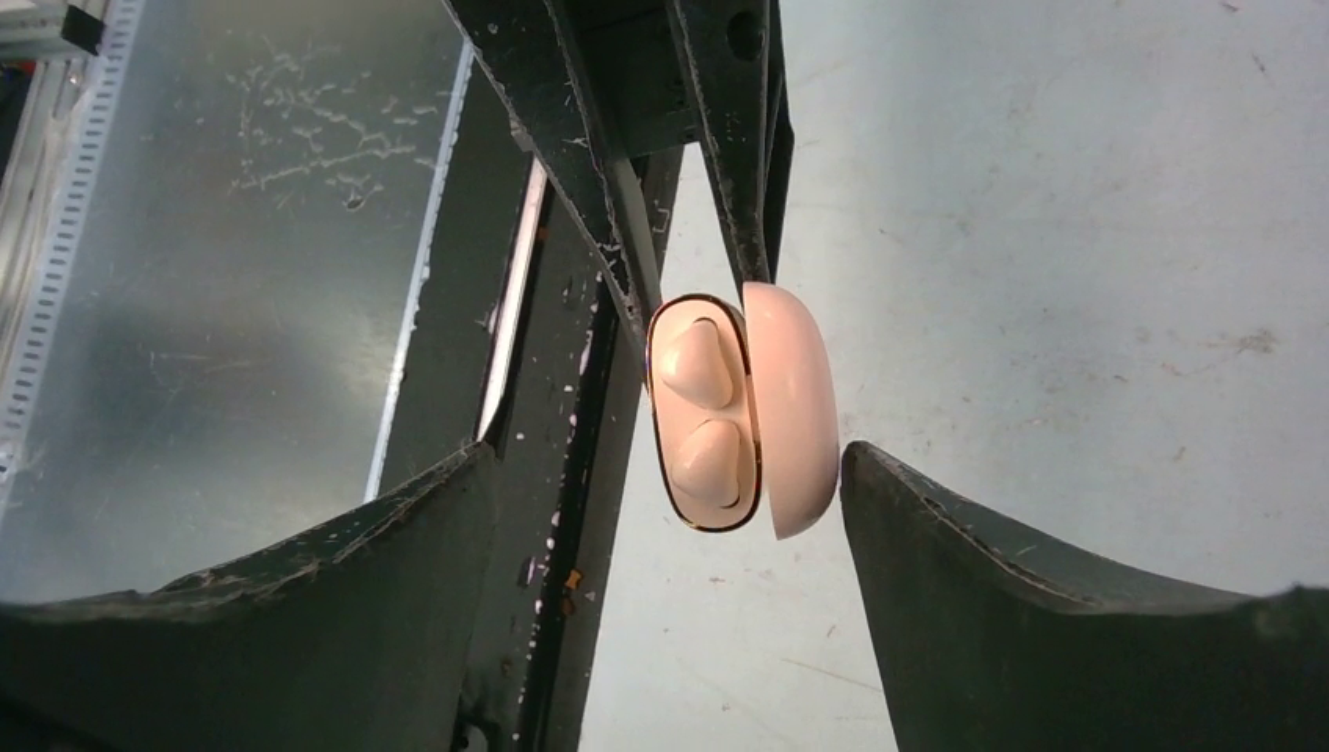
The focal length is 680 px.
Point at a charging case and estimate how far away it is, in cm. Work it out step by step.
Pixel: (726, 426)
Endpoints: (655, 429), (835, 398)
Size in pixels = sqrt((835 - 655)**2 + (429 - 398)**2) = 183 px
True size ~ 4.0 cm
Depth = focal length * true size / size in pixels = 680 * 4.0 / 183 = 14.9 cm
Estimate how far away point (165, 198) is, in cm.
50.9
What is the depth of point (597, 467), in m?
0.365
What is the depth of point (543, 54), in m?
0.134
